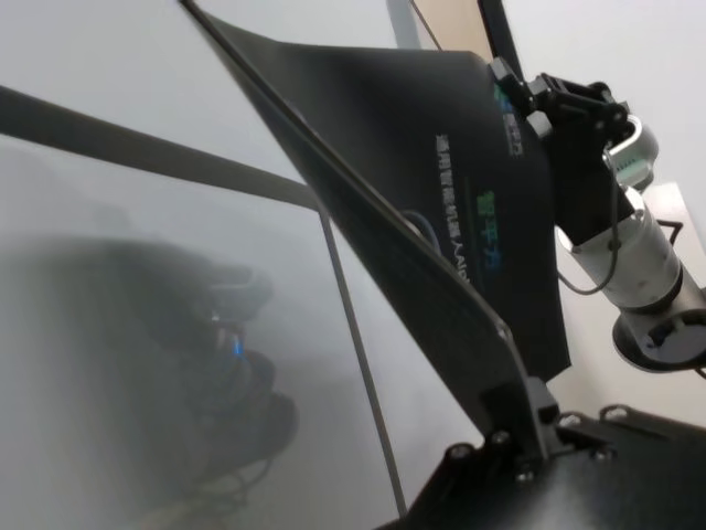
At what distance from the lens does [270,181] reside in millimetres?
367

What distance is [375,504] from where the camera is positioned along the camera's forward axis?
15.49 inches

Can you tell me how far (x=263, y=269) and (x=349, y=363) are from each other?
0.11 meters

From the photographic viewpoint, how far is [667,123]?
1.63 metres

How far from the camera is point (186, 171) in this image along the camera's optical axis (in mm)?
284

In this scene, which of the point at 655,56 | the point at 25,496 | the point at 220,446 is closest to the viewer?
the point at 25,496

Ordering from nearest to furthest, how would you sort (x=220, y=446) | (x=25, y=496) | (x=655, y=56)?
(x=25, y=496)
(x=220, y=446)
(x=655, y=56)

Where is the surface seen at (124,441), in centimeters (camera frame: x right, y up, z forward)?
(-7.5, -5.2, 21.2)

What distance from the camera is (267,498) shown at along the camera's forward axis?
28.4 cm

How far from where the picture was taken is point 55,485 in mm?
183

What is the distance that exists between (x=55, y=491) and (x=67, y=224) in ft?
0.27

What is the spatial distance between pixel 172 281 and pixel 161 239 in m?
0.02

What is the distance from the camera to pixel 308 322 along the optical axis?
1.206ft

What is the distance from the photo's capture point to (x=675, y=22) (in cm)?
159.9

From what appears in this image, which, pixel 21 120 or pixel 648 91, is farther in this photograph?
pixel 648 91

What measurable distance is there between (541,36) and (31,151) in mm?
1802

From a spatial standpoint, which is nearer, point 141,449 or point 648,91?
point 141,449

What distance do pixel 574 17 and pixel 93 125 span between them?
175.1 cm

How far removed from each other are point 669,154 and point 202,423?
5.362ft

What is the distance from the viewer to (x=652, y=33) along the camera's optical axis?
1.63 metres

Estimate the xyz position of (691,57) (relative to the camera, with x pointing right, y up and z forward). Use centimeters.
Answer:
(78.0, 51.9, 158.2)

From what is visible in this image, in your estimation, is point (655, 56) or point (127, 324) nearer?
point (127, 324)

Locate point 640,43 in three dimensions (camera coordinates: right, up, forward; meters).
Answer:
(0.689, 0.577, 1.652)
